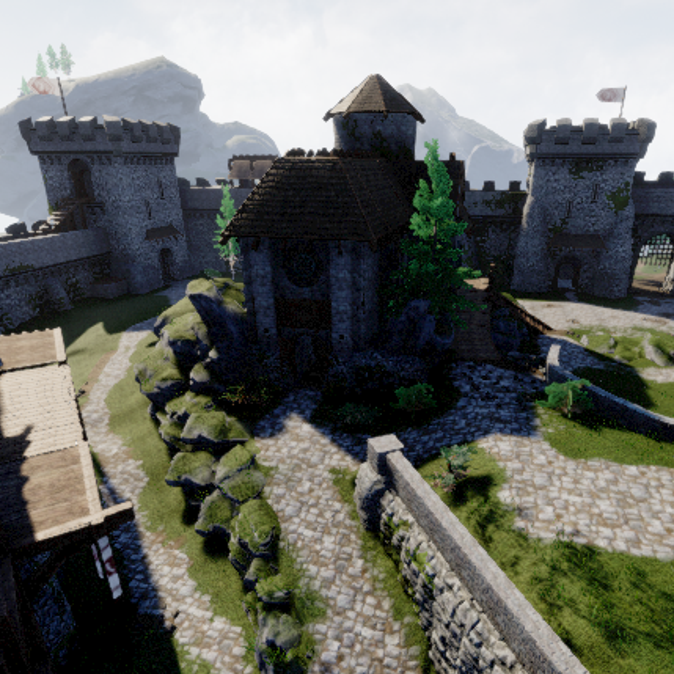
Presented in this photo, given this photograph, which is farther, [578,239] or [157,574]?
[578,239]

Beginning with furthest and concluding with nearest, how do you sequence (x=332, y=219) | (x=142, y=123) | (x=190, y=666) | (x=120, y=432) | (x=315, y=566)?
(x=142, y=123) → (x=120, y=432) → (x=332, y=219) → (x=315, y=566) → (x=190, y=666)

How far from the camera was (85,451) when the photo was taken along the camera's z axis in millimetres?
14183

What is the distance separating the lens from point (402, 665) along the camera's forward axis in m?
13.1

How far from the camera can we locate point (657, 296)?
55.1 metres

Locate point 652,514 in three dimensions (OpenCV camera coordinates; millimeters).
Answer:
(8747, 4908, 12871)

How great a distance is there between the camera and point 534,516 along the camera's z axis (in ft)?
43.4

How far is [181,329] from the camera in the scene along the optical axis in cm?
2694

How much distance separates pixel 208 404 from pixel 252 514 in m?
7.15

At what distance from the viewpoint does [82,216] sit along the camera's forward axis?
5587 centimetres

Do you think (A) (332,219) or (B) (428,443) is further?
(A) (332,219)

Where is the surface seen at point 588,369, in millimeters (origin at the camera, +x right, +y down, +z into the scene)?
(14554, 1934, 27910)

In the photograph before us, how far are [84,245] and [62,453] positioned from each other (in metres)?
46.2

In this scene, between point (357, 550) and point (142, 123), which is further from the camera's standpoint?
point (142, 123)

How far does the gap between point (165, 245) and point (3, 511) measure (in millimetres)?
54040

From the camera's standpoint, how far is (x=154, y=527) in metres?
20.0

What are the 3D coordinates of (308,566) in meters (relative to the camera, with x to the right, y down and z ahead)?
(-0.89, 7.48, 15.83)

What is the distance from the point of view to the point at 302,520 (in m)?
17.5

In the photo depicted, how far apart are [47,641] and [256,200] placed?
715 inches

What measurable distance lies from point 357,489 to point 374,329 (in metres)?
10.2

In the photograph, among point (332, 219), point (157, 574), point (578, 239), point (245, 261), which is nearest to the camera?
point (157, 574)

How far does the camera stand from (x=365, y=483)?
1684 cm

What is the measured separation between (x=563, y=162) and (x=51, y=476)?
53.9 metres
